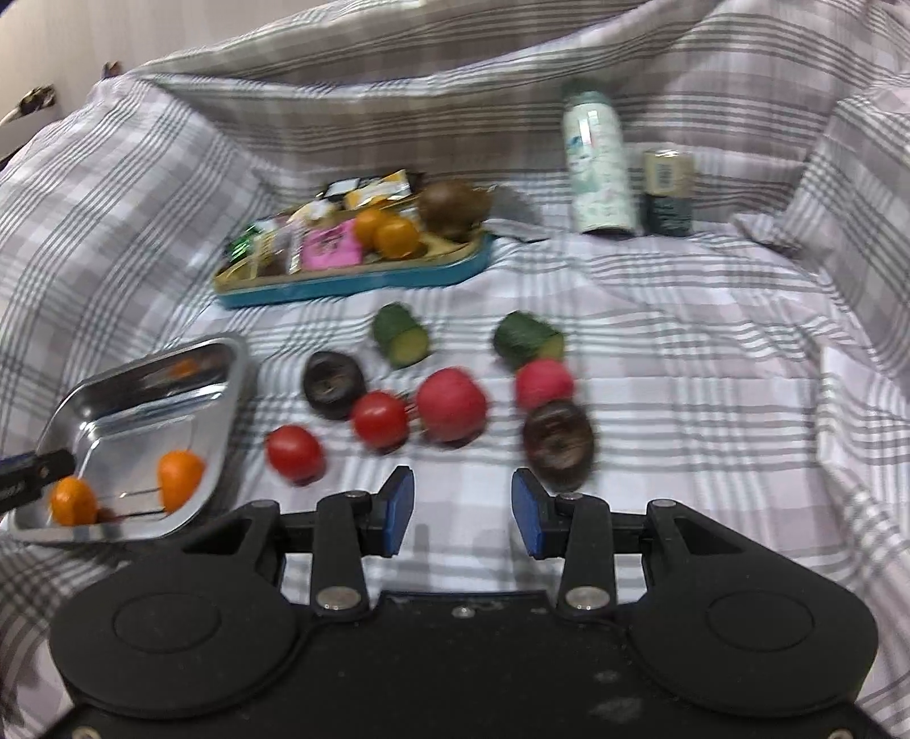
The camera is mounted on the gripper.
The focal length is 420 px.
<question>If the arm swaps the places of the orange at <181, 468> and the cherry tomato at <380, 414>, which way does the orange at <181, 468> travel in the image, left or right?
A) right
B) left</question>
<answer>A) right</answer>
<question>Which direction, left or right from the camera's perspective, does the orange at <181, 468> travel if someone pushes it directly away from the cherry tomato at <380, 414>?
A) right
B) left</question>
<answer>B) left</answer>
<question>Ignoring the half of the frame that the part of the steel tray at <175, 398> is missing from, which half remains to look at, right or left?
A) left
B) right</question>
<answer>A) left</answer>
